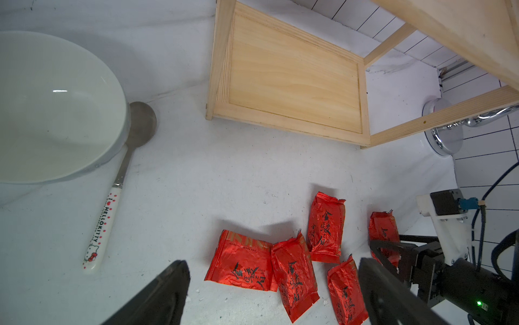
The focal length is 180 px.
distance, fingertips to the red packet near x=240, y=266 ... 0.148 metres.
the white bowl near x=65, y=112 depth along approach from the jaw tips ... 0.135 metres.
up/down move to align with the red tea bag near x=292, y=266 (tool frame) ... Down by 0.131 metres.
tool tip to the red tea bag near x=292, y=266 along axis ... 0.092 metres.
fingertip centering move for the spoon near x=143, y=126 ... Left by 0.146 metres; up by 0.027 metres.
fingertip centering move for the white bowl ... Left by 0.217 metres; up by 0.045 metres.
